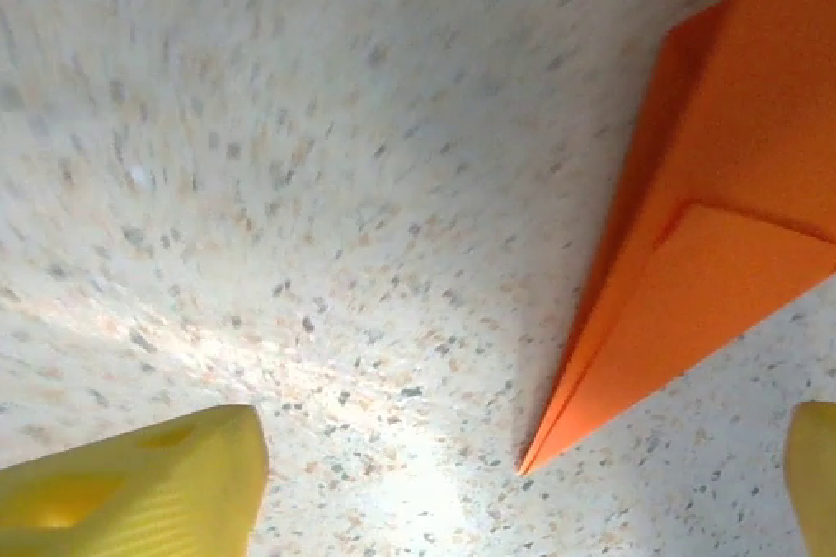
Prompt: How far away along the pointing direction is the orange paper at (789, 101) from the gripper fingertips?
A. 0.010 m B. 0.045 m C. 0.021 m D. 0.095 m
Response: D. 0.095 m

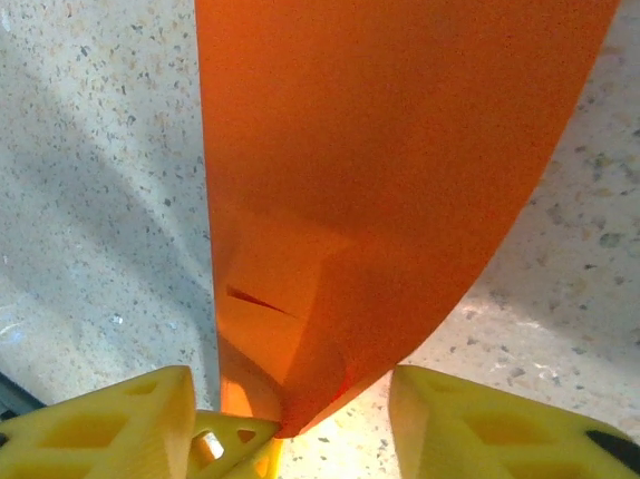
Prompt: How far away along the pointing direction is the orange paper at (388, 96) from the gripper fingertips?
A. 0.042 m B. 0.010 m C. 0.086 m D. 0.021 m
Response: A. 0.042 m

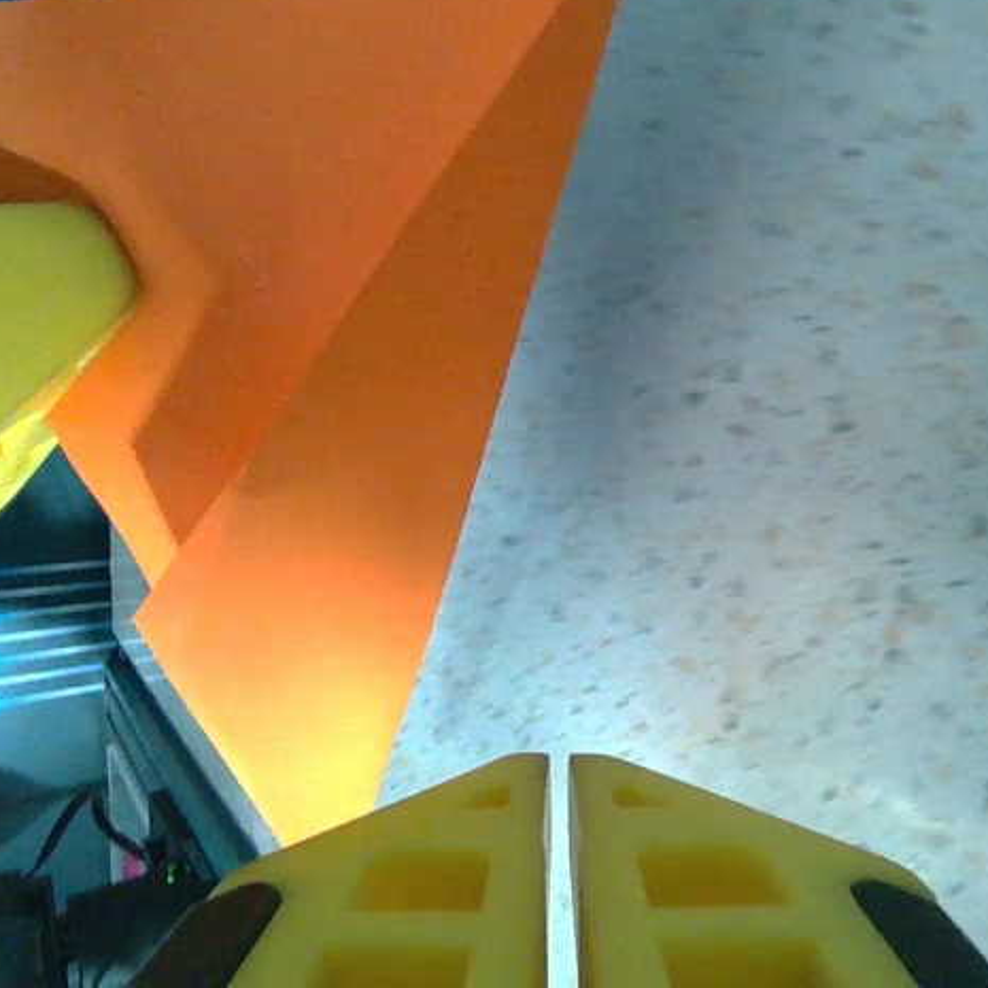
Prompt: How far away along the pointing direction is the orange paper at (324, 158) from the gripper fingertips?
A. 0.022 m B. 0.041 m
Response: B. 0.041 m

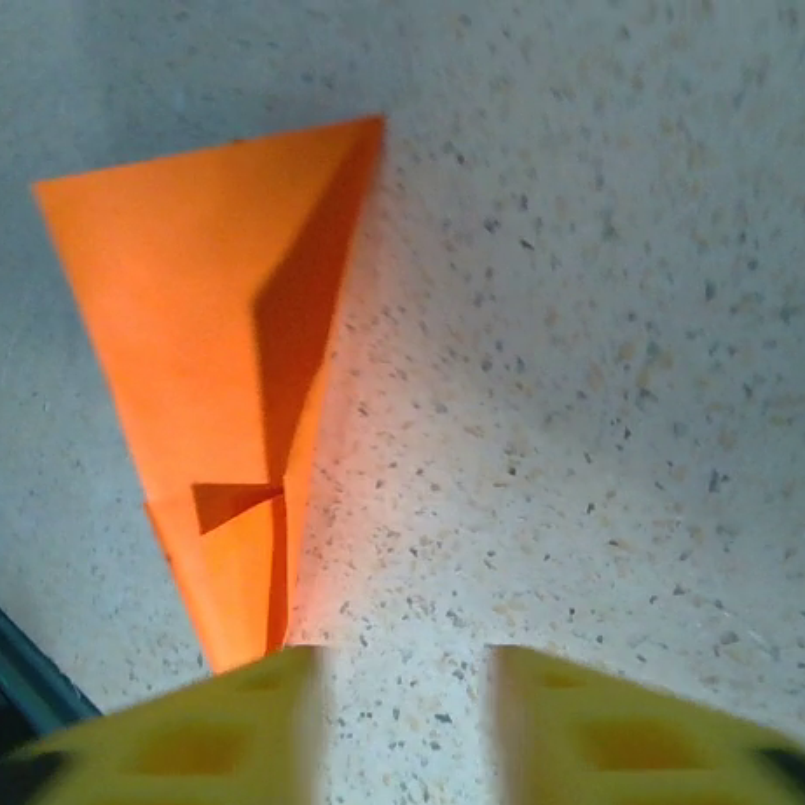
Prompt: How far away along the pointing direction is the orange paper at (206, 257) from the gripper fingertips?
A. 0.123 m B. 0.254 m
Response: A. 0.123 m

